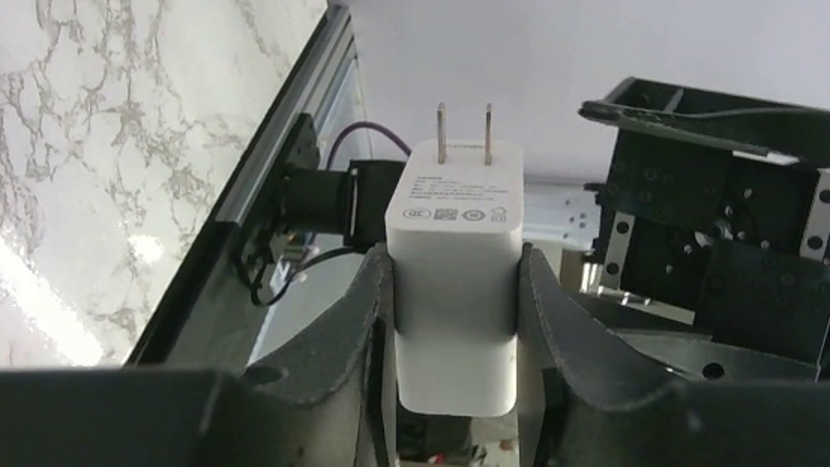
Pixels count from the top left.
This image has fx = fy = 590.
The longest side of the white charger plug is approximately 2.8 inches.
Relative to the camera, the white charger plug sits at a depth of 5.3 inches.
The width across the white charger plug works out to 1.1 inches.
